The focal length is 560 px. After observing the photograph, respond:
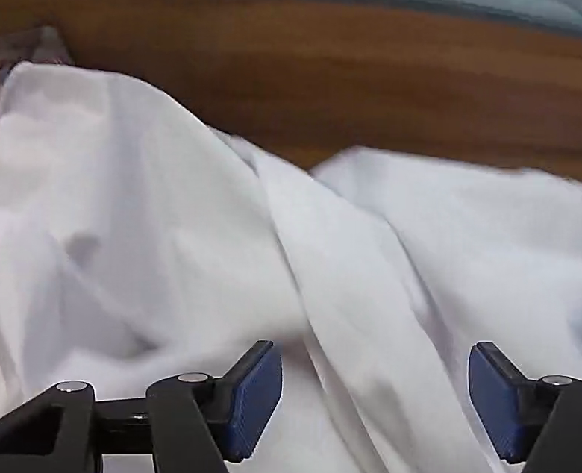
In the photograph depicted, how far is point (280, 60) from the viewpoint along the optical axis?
0.408 m

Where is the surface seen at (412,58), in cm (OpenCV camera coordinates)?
(9.4, -14.1, 41.6)

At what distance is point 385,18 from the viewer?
38.8 centimetres

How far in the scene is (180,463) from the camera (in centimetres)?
7.3

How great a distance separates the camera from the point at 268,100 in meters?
0.433

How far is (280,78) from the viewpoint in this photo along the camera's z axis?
0.419 m

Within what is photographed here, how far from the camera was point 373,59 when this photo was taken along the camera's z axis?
41.3cm

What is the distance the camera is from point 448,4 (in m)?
0.386

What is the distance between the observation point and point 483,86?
0.441 metres

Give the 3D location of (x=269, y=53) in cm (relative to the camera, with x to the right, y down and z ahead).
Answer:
(-1.8, -13.6, 40.1)

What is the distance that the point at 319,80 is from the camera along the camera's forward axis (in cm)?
42.3

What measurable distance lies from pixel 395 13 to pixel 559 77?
17.1 cm

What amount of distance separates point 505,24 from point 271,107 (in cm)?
20.1

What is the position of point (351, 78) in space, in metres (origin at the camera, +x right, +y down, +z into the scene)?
(0.046, -0.124, 0.425)

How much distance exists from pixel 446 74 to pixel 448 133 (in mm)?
66
